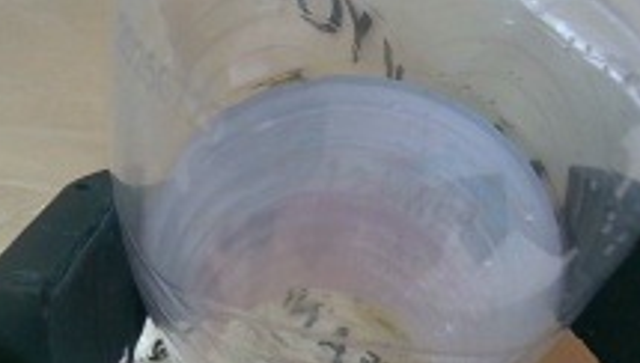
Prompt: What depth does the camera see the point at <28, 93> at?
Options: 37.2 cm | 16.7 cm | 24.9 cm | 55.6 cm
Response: 16.7 cm

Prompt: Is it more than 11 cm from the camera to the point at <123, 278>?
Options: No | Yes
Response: No

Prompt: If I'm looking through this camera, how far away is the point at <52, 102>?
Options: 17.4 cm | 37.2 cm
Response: 17.4 cm

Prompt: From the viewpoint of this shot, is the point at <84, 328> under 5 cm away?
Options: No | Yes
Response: No

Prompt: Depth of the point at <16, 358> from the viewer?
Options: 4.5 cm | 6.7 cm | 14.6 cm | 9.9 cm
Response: 6.7 cm

